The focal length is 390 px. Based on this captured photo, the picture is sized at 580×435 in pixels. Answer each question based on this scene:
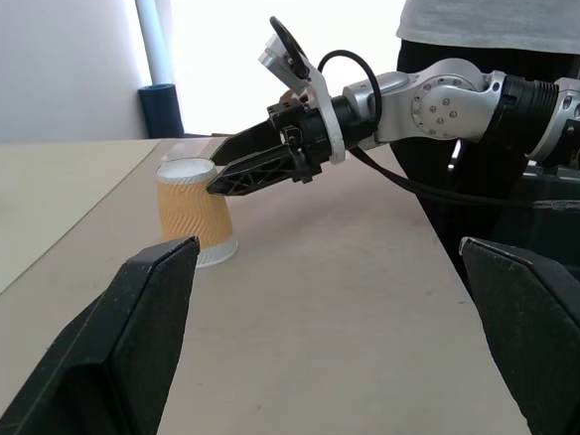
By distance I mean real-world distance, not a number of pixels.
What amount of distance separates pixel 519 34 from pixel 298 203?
1.858 ft

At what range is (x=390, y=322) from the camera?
0.28 m

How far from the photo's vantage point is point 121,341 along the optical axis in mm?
62

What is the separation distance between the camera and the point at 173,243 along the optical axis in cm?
9.1

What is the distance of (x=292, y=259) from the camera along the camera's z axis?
0.35 meters

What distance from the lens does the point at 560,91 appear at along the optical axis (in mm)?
304

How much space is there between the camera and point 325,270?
338mm

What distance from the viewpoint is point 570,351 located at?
0.06m

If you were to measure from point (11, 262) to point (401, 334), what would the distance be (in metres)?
0.37

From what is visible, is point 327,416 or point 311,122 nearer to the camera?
point 327,416

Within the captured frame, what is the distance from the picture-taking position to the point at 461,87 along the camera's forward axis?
0.31 meters

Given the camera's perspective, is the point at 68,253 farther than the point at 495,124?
Yes

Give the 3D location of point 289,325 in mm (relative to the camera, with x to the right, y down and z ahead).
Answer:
(0, 78, 282)

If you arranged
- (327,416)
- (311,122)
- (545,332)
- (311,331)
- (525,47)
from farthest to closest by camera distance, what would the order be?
(525,47), (311,122), (311,331), (327,416), (545,332)

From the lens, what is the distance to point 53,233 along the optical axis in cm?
42.6

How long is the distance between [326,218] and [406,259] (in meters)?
0.10

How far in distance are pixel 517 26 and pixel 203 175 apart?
0.67 meters

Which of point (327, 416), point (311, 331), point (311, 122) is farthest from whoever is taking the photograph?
point (311, 122)

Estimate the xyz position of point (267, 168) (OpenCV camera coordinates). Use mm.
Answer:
(-18, -40, 323)

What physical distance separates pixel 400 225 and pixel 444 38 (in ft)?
1.70

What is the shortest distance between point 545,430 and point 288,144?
0.908 feet

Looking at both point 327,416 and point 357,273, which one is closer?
point 327,416

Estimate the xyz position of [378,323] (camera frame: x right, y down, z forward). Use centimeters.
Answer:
(6.4, 7.6, 27.8)
